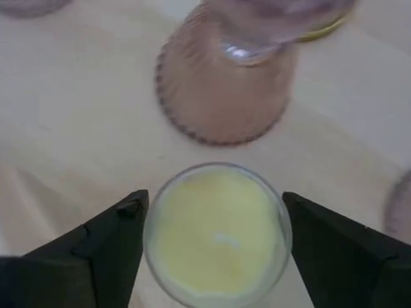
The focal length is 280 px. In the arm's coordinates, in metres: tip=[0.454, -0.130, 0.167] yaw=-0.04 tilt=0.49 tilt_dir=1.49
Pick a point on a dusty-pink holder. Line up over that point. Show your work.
Dusty-pink holder: at (225, 81)
Where the gripper would land: (209, 199)
Error right in the picture ≈ 0.008 m
Error up in the picture ≈ 0.058 m
Picture right, in the arm's axes = (cos(yaw), sin(yaw)) = (cos(-0.04), sin(-0.04)) = (0.999, -0.040)
Picture up, in the arm's axes = (-sin(yaw), cos(yaw)) = (0.040, 0.999)
Move = error right · picture right + error up · picture up = 0.008 · (0.999, -0.040) + 0.058 · (0.040, 0.999) = (0.010, 0.058) m
Goal = tip + move = (0.454, -0.130) + (0.010, 0.058) = (0.464, -0.072) m
Distance to move = √(0.010² + 0.058²) = 0.059 m
Already lined up (within 0.02 m)? 0.059 ≥ 0.02, so no
